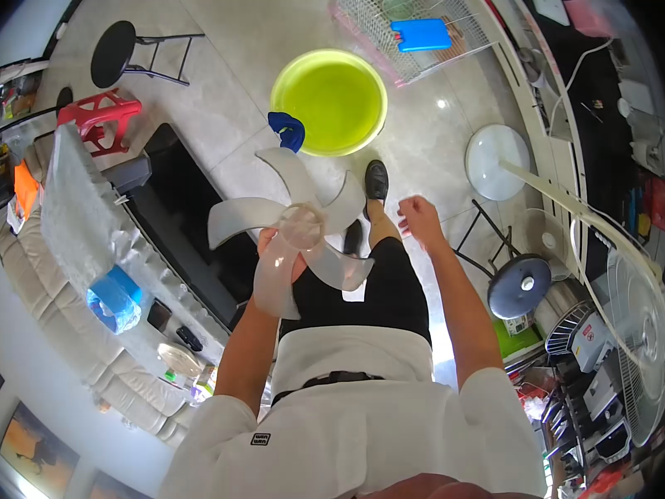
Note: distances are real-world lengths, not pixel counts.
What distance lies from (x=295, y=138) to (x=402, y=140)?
1.636 feet

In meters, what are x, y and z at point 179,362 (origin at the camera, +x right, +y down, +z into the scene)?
(-0.586, 0.429, 0.784)

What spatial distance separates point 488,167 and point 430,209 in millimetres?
715

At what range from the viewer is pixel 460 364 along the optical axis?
1.214ft

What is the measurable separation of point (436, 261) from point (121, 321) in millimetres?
902

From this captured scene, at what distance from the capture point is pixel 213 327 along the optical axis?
0.743m

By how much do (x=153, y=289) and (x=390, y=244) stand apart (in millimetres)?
790

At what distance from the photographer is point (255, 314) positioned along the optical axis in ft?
1.432

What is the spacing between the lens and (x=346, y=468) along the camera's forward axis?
159 mm

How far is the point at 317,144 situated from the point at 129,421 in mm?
2622

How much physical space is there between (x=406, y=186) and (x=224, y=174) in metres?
0.856

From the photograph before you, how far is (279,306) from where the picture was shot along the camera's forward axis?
444 mm

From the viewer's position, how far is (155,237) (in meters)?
1.603

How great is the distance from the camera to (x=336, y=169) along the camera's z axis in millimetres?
1101

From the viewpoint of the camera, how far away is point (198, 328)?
0.726 meters

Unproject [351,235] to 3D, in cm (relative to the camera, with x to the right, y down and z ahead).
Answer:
(9.0, -6.5, 120.5)

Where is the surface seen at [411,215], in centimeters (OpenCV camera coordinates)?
(16.4, -7.1, 51.2)

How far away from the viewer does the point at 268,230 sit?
0.456 m
